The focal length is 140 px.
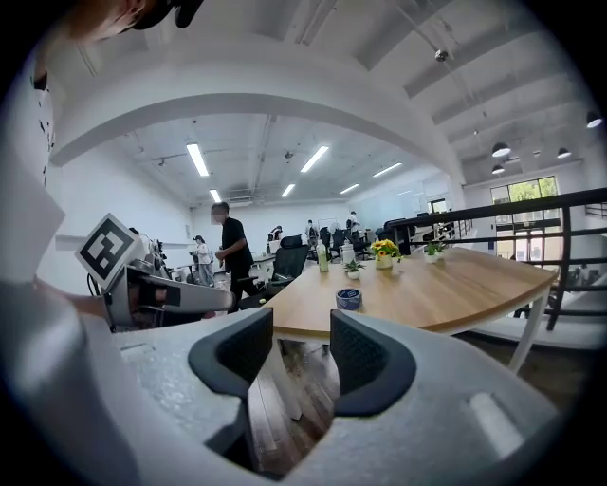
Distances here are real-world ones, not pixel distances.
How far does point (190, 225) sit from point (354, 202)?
681.6 centimetres

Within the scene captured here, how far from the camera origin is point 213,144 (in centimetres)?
256.0

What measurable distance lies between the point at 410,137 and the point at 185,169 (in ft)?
16.285

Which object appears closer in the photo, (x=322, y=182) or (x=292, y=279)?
(x=292, y=279)

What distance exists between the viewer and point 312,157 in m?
2.990

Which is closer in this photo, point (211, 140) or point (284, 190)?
point (211, 140)

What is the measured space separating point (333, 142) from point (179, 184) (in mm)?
4751

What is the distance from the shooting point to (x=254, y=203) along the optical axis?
18.016ft

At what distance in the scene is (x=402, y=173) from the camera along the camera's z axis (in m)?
4.446

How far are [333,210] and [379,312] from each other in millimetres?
5842

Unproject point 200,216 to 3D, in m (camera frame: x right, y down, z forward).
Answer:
(-4.249, -1.018, 5.117)

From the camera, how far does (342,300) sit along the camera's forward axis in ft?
1.437

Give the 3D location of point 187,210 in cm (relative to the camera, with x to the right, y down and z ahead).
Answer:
(-467.4, -125.9, 475.8)

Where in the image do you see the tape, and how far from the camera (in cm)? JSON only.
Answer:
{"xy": [350, 299], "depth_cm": 42.7}

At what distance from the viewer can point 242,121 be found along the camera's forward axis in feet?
7.130

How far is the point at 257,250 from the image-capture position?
17.710 ft

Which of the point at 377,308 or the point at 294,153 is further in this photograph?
the point at 294,153

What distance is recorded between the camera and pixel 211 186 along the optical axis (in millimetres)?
4353
